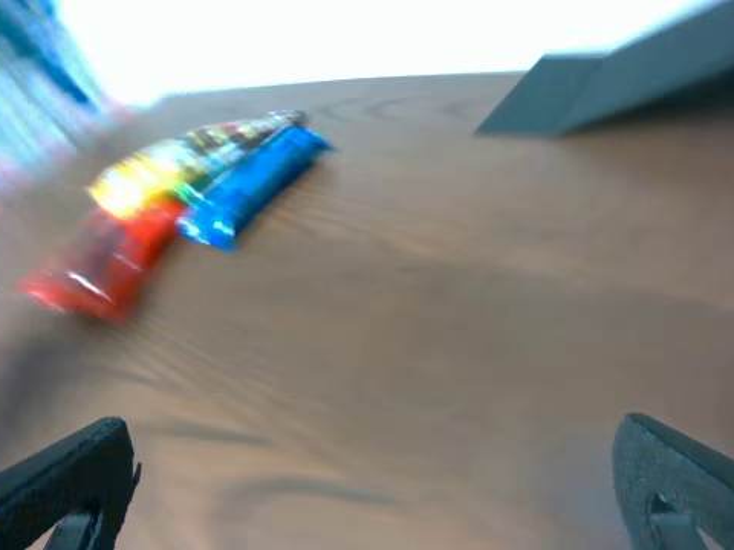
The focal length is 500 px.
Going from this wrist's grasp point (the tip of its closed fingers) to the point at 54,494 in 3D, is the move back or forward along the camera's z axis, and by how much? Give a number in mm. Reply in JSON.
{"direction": "back", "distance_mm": 19}

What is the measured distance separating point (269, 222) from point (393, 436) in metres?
0.272

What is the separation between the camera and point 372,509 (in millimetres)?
249

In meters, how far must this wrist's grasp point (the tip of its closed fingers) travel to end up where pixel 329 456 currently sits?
0.196

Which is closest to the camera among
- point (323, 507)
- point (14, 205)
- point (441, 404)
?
point (323, 507)

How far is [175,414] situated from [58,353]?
0.521 feet

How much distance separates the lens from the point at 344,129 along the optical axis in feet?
1.950

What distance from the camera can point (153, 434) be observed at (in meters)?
0.323

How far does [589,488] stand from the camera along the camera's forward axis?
229 millimetres

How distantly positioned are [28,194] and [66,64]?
52.8 centimetres

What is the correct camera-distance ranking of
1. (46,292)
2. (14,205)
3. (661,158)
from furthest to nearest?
(14,205), (46,292), (661,158)

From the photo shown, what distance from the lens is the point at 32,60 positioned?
3.399 feet

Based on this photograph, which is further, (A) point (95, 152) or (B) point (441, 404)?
(A) point (95, 152)

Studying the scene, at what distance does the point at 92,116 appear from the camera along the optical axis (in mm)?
1146

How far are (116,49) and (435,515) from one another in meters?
1.179

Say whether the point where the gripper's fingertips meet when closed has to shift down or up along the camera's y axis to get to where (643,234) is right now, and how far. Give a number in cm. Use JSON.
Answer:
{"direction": "up", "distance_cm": 6.2}

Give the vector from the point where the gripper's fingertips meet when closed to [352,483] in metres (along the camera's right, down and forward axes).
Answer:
(-0.007, 0.076, 0.167)

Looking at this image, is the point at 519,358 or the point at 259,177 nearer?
the point at 519,358

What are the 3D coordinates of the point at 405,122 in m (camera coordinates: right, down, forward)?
(0.045, -0.174, 0.565)

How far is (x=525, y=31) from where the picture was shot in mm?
593

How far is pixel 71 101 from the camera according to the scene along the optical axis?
3.627ft

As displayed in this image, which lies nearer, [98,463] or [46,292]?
[98,463]

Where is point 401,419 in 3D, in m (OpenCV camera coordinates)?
(0.020, 0.082, 0.283)

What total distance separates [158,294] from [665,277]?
1.296 feet

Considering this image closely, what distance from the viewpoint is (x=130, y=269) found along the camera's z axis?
46.1cm

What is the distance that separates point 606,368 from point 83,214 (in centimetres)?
60.5

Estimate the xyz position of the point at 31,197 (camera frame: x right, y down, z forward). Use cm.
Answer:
(-48.3, -11.1, 70.7)
